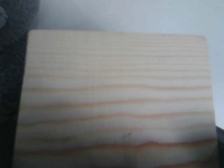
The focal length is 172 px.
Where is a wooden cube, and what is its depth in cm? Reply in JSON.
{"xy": [112, 98], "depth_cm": 6.4}
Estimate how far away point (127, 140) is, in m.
0.060
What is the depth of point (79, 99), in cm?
6.2
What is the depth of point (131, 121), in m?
0.062
